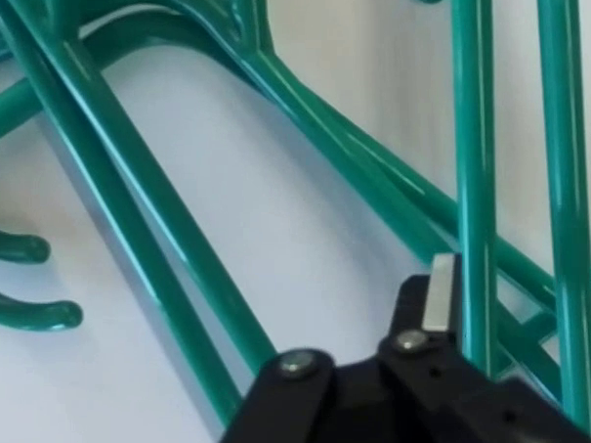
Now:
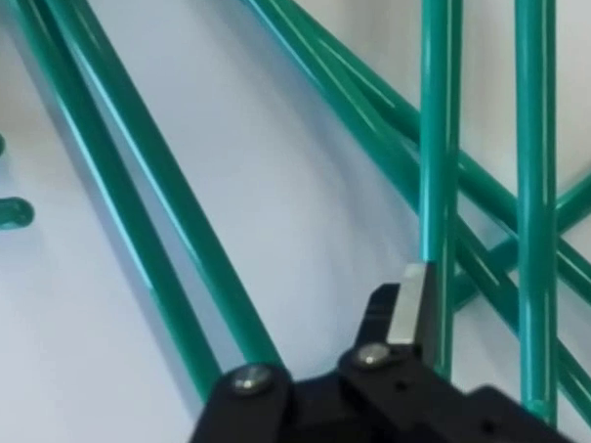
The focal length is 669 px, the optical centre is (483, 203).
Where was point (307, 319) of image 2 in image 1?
hidden
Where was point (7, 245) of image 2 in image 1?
[56, 345]
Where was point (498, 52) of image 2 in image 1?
[525, 137]
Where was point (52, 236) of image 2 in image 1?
[99, 333]
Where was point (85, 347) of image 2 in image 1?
[134, 435]
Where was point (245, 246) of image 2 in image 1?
[287, 332]
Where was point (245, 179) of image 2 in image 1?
[285, 269]
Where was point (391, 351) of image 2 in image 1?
on the gripper
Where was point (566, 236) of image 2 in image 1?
out of view
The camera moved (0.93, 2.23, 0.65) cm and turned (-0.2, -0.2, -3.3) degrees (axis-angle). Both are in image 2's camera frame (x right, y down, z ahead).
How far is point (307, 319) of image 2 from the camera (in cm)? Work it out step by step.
Same point in image 1: hidden, so can't triangulate
Depth: about 20.2 cm
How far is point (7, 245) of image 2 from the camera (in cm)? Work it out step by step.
Same point in image 1: (56, 345)
Lens distortion: small
Corrected for the turn = (56, 345) rotated by (0.2, 0.2, 3.3) degrees = (52, 318)
Parallax in y = 318 - 245 = 73 px
Pixels from centre = 318 - 203 = 115 px
Depth = (focal length * move down - pixels from centre * move ahead) / parallax = (669 * 2.23 - 115 * 0.65) / 73 = (1491.87 - 74.75) / 73 = 1417.12 / 73 = 19.4 cm
